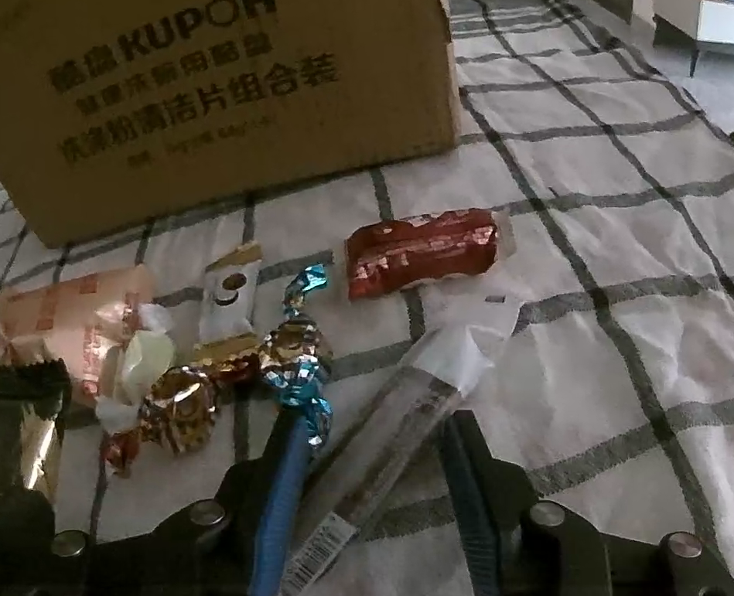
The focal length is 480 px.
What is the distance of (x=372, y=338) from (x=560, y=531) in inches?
3.65

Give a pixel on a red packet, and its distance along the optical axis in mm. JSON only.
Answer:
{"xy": [423, 254], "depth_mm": 154}

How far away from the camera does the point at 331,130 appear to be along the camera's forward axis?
19.2 cm

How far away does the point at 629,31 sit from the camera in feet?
6.308

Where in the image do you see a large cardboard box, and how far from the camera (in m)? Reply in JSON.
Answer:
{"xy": [214, 57], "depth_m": 0.161}

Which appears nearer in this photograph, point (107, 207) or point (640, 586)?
point (640, 586)

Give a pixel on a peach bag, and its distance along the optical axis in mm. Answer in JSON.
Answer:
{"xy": [67, 320], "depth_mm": 150}

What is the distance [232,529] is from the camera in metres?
0.076

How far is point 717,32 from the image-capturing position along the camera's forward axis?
4.483ft

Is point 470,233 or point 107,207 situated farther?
point 107,207

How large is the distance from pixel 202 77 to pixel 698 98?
201.4 centimetres

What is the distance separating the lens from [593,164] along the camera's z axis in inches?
7.40

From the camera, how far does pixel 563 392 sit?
127mm

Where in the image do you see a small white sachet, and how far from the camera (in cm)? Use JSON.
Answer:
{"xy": [230, 297], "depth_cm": 16.4}

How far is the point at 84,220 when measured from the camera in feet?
0.707

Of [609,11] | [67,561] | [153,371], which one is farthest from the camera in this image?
[609,11]

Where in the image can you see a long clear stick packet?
[369, 467]

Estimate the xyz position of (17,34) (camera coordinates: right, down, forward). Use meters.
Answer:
(-0.145, -0.108, 0.134)

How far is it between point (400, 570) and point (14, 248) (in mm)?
304

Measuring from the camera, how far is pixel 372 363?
147 mm

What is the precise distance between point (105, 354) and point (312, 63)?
13.3cm

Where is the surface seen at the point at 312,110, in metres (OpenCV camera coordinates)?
(-0.022, -0.077, 0.184)
